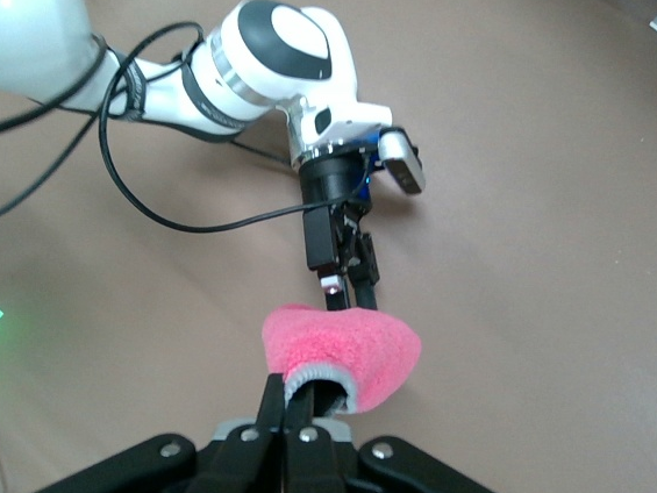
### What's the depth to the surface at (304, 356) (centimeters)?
Around 22.9 cm.

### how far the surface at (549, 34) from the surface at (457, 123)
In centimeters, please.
Around 17.4 cm.

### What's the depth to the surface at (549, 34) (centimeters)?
Around 60.0 cm.

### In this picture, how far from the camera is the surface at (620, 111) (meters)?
Around 0.581 m.

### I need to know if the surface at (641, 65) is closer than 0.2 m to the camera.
No.

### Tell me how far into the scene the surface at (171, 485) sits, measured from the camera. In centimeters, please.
Around 10.5 cm.

